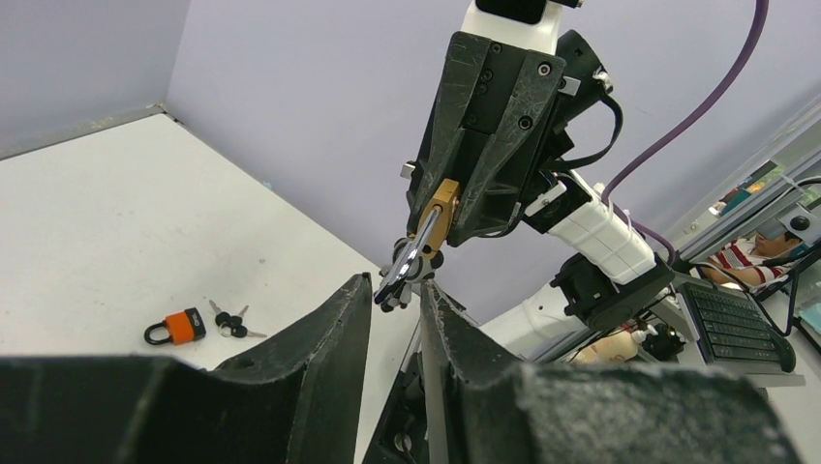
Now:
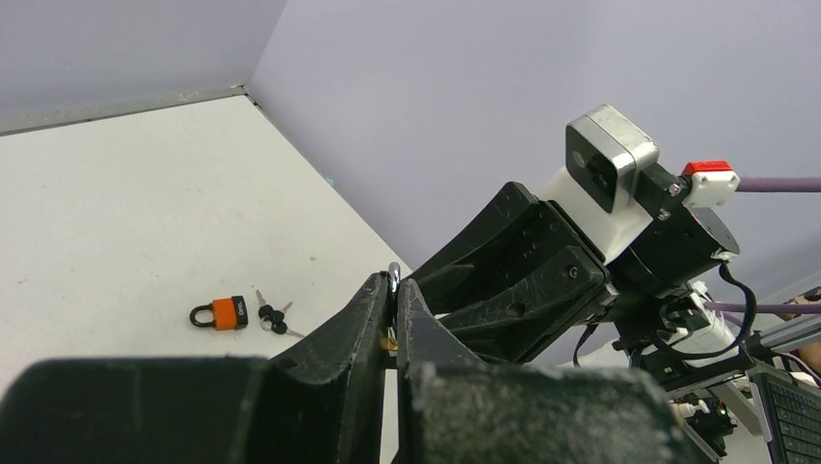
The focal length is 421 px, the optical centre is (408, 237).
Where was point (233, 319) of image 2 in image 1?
[190, 331]
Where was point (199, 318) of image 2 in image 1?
[155, 336]
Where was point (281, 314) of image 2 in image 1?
[239, 319]
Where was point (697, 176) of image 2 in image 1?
moved
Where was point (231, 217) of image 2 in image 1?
[171, 235]
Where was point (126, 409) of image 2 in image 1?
on the gripper
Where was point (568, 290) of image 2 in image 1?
moved
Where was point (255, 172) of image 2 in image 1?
[187, 187]
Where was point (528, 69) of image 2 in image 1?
[434, 44]
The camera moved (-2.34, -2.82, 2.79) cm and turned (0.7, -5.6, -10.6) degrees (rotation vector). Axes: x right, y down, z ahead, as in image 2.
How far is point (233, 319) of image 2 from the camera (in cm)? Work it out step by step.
In image 1: (190, 331)
Lens distortion: small
Without the rotation = (190, 331) rotated by (-0.7, 5.6, 10.6) degrees = (226, 296)
Shift in y = 296 − 319 = -23 px
Pixels from centre = 296 − 237 = 59 px
Depth = (focal length × move down − pixels from centre × move ahead) / shift = (421 × (-2.82) − 59 × 2.79) / (-23) = (-1187.22 − 164.61) / (-23) = -1351.83 / (-23) = 58.8 cm
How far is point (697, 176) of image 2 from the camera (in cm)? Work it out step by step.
In image 1: it moved, so can't triangulate
Estimated depth ≈ 19.7 cm
